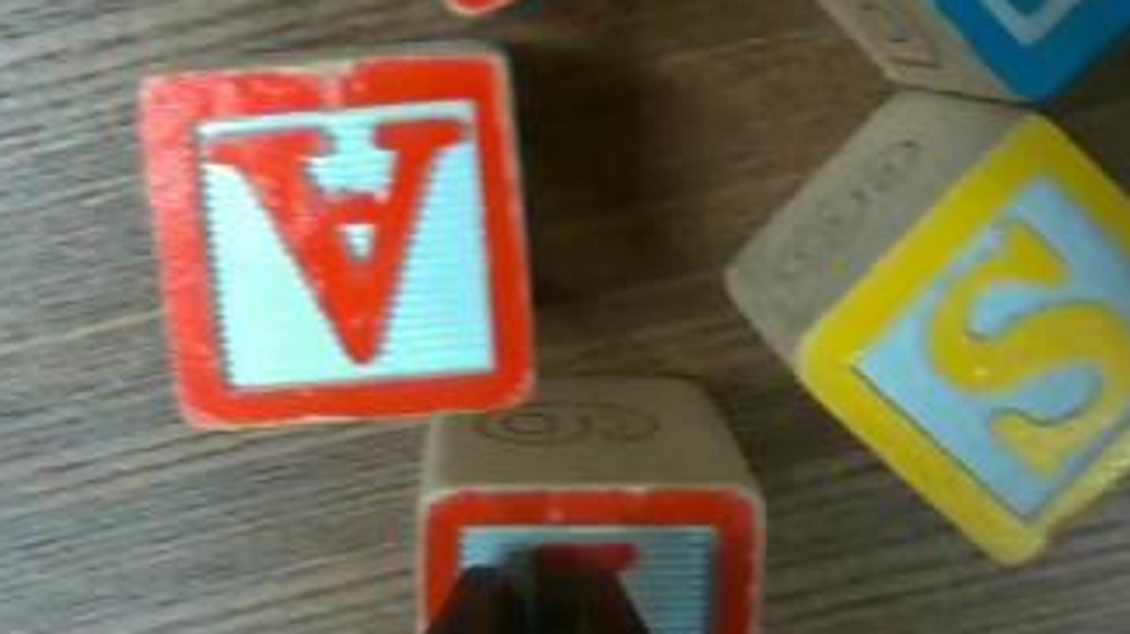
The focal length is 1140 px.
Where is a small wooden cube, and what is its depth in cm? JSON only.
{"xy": [967, 288], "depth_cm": 9.5}
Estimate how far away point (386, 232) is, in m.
0.09
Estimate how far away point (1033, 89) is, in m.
0.09
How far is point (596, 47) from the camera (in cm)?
12.0
